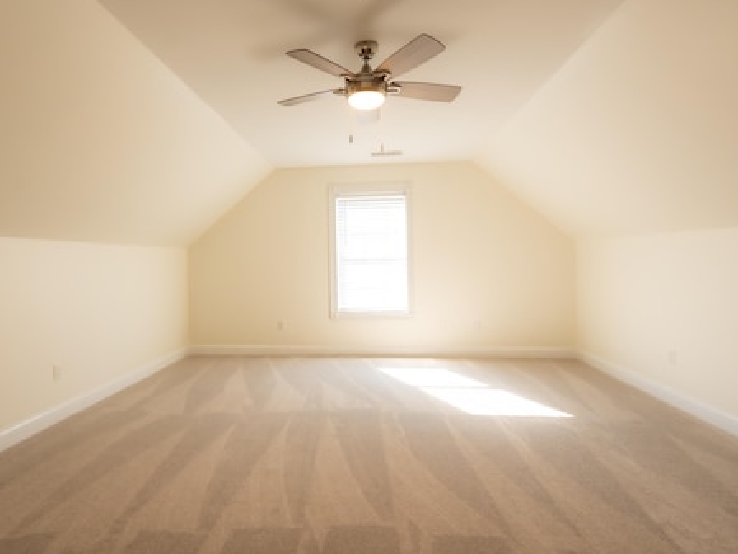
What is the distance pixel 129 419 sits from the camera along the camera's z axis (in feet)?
11.0

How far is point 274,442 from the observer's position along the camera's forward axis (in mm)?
2997

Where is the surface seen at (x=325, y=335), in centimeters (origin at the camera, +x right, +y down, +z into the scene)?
(-60, 77, 573)

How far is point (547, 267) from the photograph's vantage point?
568 cm

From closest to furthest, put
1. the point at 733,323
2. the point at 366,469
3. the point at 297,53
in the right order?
1. the point at 297,53
2. the point at 366,469
3. the point at 733,323

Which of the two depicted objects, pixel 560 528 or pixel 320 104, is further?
pixel 320 104

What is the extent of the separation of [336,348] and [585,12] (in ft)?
14.3

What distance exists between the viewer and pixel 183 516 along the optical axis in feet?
6.86

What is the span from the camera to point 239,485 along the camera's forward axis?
2410 millimetres

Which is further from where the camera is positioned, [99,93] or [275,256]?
[275,256]

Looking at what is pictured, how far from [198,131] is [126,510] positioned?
278 cm

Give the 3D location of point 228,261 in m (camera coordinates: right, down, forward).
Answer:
(-1.92, -0.21, 5.71)

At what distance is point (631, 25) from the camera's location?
2.36 metres

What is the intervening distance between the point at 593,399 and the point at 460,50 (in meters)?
3.13

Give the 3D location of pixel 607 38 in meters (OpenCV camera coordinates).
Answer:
(1.31, -1.33, 2.54)

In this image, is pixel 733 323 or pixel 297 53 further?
pixel 733 323

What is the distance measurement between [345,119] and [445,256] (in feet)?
8.17

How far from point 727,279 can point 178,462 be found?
4.00 m

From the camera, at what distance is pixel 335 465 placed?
2.68 meters

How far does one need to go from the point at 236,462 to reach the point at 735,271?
3663 mm

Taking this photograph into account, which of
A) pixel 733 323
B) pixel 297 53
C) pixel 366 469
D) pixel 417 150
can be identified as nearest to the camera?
pixel 297 53

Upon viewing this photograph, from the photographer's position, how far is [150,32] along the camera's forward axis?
2.27m

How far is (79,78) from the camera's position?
2.20 metres
